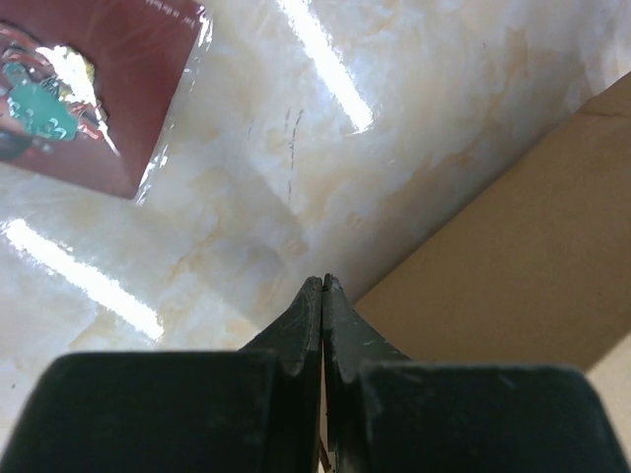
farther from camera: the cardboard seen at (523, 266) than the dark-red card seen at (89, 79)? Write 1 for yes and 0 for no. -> 1
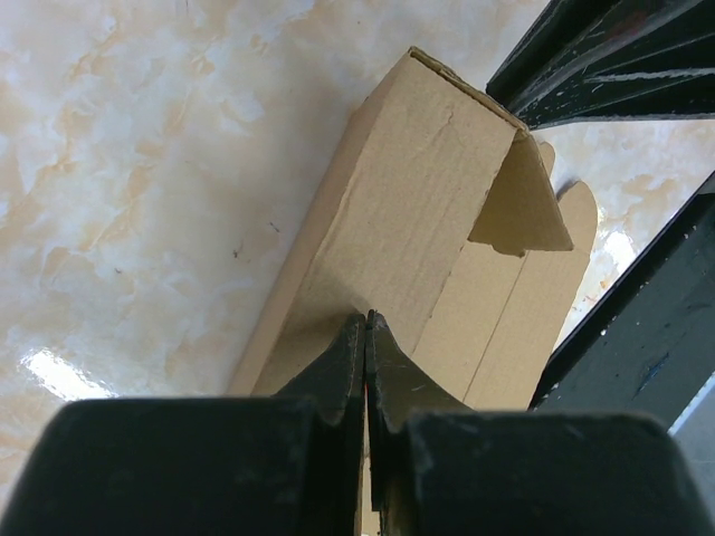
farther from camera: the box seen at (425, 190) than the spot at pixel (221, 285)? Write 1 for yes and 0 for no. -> 0
